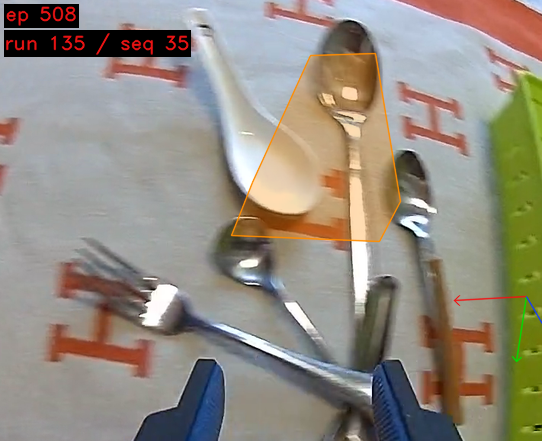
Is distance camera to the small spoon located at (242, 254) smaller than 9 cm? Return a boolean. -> false
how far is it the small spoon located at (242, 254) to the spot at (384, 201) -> 8.6 cm
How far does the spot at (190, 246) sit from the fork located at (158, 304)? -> 3.0 cm
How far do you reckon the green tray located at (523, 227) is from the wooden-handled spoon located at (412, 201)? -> 6.8 cm
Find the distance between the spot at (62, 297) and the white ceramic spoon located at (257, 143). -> 12.0 cm
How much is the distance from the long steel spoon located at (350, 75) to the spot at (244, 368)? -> 16.5 cm
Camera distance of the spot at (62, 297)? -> 18.9 cm
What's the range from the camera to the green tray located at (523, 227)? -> 23.6 cm
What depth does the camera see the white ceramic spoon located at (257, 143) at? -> 23.6 cm
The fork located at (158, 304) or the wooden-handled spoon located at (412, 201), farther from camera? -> the wooden-handled spoon
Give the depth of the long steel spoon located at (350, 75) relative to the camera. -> 25.2 cm
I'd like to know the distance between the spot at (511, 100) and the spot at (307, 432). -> 22.8 cm
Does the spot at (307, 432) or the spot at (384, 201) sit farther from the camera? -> the spot at (384, 201)
